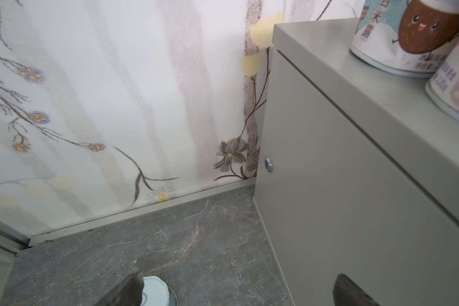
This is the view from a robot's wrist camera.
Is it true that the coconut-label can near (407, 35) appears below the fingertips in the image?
no
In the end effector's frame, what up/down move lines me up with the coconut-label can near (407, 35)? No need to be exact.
up: 4 inches
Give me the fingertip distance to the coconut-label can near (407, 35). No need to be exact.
7 inches
